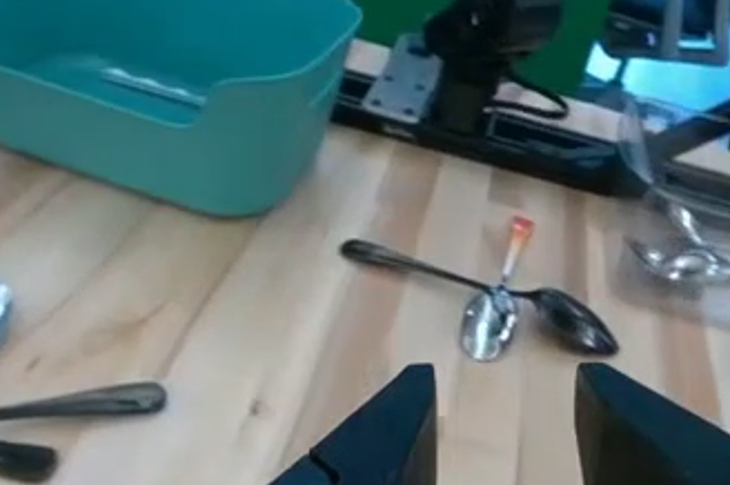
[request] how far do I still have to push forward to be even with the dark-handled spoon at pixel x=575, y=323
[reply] ~34.7 centimeters.
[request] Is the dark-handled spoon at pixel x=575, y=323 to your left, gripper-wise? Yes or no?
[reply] No.
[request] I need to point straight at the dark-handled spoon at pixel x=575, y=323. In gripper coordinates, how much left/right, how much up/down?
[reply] Right 7.8 centimeters, down 14.2 centimeters.
